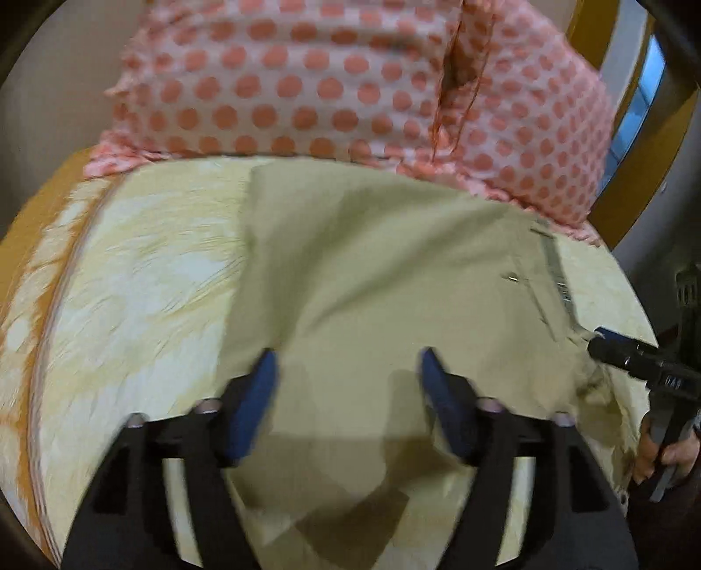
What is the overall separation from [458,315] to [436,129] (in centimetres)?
28.1

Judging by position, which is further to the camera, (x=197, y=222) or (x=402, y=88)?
(x=402, y=88)

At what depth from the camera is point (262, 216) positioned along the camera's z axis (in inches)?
5.71

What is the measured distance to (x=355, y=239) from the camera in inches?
7.03

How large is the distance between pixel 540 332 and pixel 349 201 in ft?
0.651

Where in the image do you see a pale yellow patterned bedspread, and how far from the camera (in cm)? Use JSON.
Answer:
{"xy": [153, 272], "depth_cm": 15.4}

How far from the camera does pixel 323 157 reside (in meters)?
0.285

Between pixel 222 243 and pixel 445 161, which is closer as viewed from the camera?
pixel 222 243

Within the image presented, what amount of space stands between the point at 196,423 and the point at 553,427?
0.358 ft

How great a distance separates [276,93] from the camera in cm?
22.3

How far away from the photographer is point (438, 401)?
0.307 feet

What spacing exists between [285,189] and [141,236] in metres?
0.131

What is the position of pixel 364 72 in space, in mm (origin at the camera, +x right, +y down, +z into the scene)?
(17, -240, 229)

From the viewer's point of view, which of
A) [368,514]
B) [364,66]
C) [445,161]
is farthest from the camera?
[445,161]

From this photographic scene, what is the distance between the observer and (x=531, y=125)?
0.911ft

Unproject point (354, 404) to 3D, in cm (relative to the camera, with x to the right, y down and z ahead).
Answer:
(0.3, 6.2, 13.4)

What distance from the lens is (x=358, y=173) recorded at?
0.191 m

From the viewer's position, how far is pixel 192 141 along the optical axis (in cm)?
23.7
